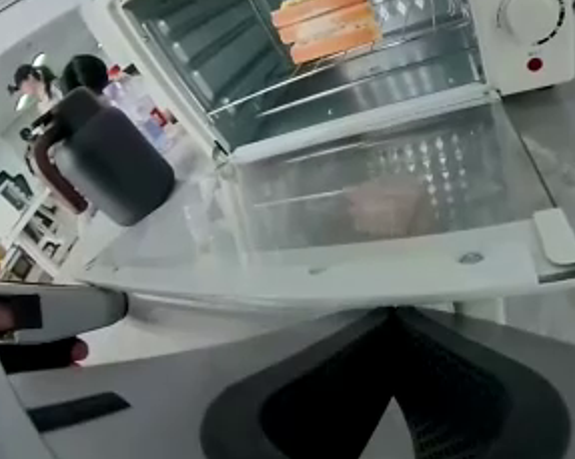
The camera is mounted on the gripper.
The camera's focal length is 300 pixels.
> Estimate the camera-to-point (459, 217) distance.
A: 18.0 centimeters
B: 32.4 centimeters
A
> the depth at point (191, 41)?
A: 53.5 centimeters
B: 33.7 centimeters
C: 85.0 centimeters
B
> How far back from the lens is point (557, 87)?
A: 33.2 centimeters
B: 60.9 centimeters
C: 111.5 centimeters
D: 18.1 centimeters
D
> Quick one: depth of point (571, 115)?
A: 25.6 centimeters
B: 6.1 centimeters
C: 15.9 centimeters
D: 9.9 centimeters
C
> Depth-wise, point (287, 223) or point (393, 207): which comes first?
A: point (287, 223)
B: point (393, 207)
B
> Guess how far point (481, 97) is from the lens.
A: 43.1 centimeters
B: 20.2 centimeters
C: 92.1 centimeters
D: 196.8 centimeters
B
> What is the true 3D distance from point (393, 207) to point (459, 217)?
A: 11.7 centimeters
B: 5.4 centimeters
B
